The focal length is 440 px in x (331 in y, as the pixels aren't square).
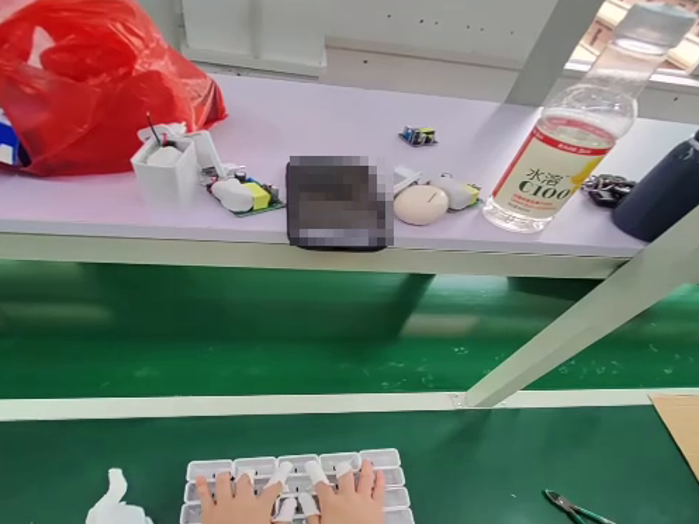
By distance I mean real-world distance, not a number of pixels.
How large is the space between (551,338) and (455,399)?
10.48 inches

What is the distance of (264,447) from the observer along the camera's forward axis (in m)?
0.595

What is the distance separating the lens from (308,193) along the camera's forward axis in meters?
0.416

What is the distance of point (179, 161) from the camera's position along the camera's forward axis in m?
0.347

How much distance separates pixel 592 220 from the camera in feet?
1.495

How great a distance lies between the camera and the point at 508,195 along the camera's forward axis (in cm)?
39.5

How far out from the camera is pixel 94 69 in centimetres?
33.9

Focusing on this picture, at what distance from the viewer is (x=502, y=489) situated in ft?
1.977

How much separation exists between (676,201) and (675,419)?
64.3 centimetres

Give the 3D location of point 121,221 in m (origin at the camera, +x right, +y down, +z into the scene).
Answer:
(-0.178, -0.040, 0.353)

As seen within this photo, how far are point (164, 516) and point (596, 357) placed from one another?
2.870ft

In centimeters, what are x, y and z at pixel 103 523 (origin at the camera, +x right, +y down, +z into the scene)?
(-31.4, 43.9, 48.6)

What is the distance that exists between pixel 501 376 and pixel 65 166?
0.609 metres

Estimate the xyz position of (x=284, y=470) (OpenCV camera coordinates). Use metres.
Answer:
(-0.087, 0.365, 0.527)

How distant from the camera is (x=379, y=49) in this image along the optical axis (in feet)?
6.478

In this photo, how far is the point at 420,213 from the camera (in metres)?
0.392
